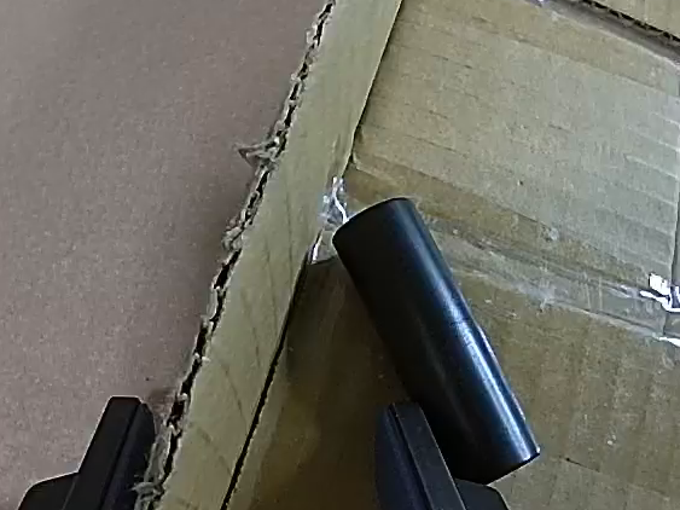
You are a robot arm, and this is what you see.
Input: Give your best guess for how wide the black cylinder located at (x=437, y=346) is.
Output: ~1.6 cm
Input: how far away is the cardboard box located at (x=679, y=40) from the black cylinder located at (x=437, y=346)
Output: ~11.8 cm
Input: From the image, estimate how long the black cylinder located at (x=437, y=346) really is.
Output: ~5.2 cm
Input: Which sits in front relative to the camera, the black cylinder located at (x=437, y=346) or the cardboard box?
Output: the black cylinder
